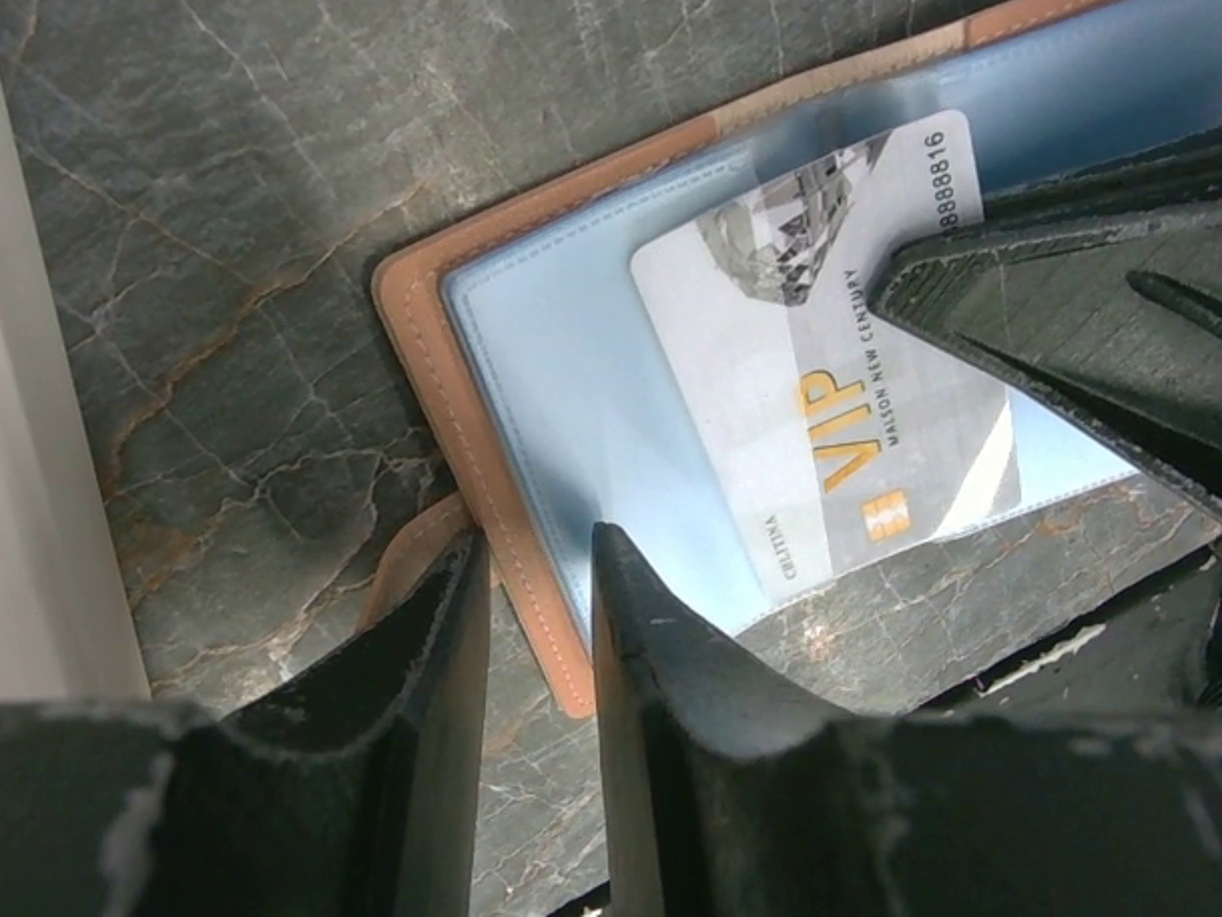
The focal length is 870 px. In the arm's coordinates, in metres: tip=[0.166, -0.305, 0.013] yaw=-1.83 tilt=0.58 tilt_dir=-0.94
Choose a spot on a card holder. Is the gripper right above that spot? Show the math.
Card holder: at (508, 306)
Going straight down, the gripper lands at: (529, 535)
Error right in the image: about -0.003 m
Error up in the image: about 0.043 m
Image right, in the arm's axes = (cos(yaw), sin(yaw)) = (cos(-1.83), sin(-1.83)) = (-0.256, -0.967)
Image up, in the arm's axes = (-sin(yaw), cos(yaw)) = (0.967, -0.256)
Move = error right * image right + error up * image up = -0.003 * (-0.256, -0.967) + 0.043 * (0.967, -0.256) = (0.042, -0.008) m
Target = tip + move = (0.166, -0.305) + (0.042, -0.008) = (0.208, -0.313) m
Distance to move = sqrt(0.042^2 + (-0.008)^2) = 0.043 m
Lined up (within 0.02 m)? 0.043 >= 0.02, so no
